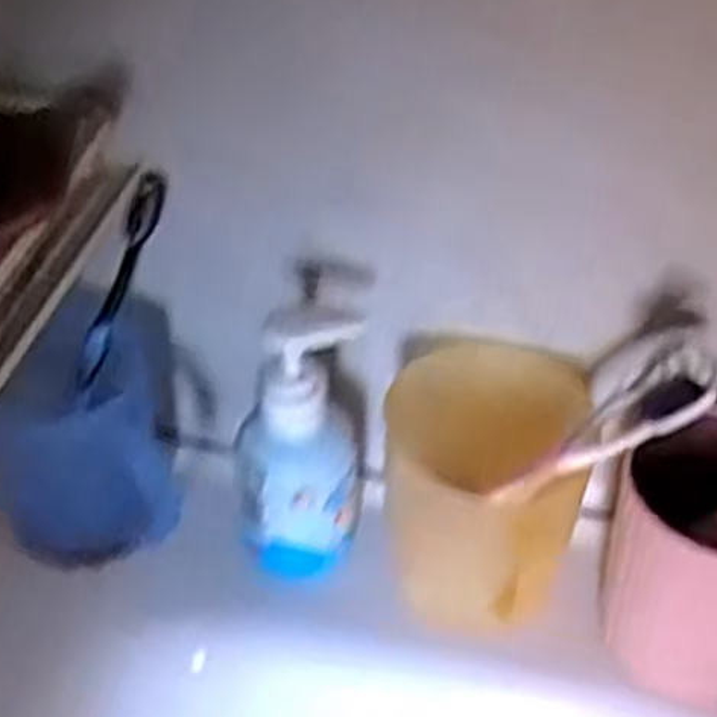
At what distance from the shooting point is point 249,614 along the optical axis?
21.68 inches

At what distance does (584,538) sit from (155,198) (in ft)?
0.869

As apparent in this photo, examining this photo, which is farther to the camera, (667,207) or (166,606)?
(166,606)

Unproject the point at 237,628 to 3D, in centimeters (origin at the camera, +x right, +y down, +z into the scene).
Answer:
(-5.6, 12.4, 54.9)

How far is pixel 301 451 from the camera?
1.690 ft

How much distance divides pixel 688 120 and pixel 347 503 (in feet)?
0.719

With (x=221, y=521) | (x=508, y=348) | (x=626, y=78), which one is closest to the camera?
(x=626, y=78)

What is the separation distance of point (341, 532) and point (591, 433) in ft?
0.405

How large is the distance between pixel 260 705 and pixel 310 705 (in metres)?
0.023

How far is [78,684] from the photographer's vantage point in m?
0.539

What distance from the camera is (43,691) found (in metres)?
0.536

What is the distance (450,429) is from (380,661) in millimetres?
111

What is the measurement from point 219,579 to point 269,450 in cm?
7.9

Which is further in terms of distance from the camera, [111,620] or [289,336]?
[111,620]

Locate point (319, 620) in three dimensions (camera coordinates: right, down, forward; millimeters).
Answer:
(-18, 121, 551)

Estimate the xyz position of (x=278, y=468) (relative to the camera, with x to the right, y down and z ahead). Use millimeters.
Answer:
(-35, 48, 517)

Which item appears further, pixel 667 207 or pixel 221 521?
pixel 221 521

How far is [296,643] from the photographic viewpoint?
54.8 centimetres

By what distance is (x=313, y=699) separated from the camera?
1.787 feet

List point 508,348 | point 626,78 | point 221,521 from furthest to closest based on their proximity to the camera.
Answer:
1. point 221,521
2. point 508,348
3. point 626,78

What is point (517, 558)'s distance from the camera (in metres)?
0.480

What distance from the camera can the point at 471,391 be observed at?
52.6cm

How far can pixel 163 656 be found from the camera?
0.545 m
